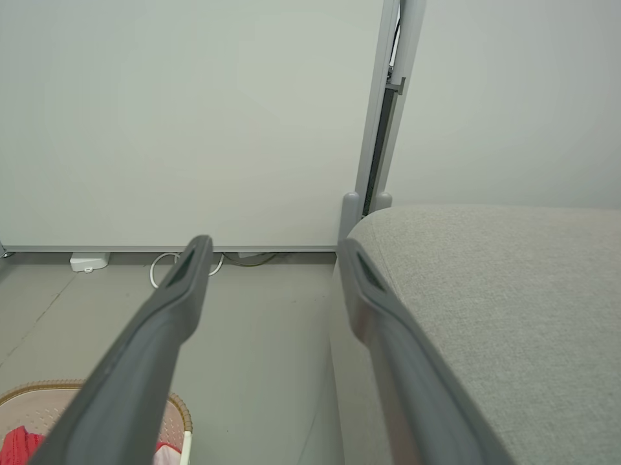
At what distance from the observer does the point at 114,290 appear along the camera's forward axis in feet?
2.517

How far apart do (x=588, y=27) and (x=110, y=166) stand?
1034mm

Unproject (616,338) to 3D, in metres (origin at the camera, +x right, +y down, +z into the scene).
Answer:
(0.259, 0.090, 0.280)

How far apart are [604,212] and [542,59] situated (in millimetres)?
341

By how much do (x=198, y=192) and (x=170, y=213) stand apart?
99 mm

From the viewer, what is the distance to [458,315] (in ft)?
1.019

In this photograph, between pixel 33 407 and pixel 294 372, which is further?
pixel 294 372

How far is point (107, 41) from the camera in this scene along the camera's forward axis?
1.802 ft

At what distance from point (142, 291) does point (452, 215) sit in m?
0.727

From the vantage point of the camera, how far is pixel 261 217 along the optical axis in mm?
800

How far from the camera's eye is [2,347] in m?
0.597

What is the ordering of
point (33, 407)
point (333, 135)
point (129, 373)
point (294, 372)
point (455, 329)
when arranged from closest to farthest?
point (129, 373) < point (455, 329) < point (33, 407) < point (294, 372) < point (333, 135)

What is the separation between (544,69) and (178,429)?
3.039 ft

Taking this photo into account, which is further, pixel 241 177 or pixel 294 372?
pixel 241 177

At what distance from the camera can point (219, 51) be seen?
0.586m

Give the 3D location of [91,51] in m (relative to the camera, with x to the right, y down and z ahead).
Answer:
(-0.423, -0.352, 0.554)

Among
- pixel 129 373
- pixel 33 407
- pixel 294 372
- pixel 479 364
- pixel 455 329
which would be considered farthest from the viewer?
pixel 294 372

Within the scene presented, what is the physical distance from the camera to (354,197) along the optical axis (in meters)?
0.791

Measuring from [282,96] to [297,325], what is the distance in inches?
19.94

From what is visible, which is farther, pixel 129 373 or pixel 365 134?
pixel 365 134

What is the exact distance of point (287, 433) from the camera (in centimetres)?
53.5

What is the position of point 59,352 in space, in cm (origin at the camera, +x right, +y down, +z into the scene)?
(-53.0, 25.7, 60.4)

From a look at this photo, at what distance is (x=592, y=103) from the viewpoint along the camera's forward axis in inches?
28.15
